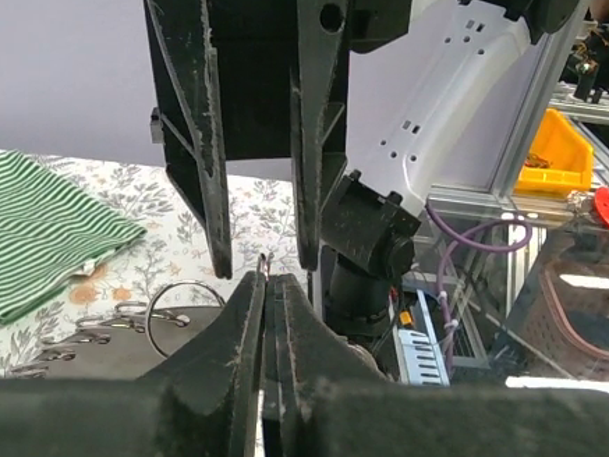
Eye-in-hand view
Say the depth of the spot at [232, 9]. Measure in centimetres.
About 19.0 centimetres.

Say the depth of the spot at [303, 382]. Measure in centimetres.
About 7.5 centimetres.

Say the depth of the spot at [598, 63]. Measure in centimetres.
About 120.6 centimetres.

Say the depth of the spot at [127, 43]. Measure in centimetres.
About 73.7 centimetres.

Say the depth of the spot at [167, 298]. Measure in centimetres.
About 56.7 centimetres.

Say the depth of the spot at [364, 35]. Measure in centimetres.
About 30.0 centimetres.

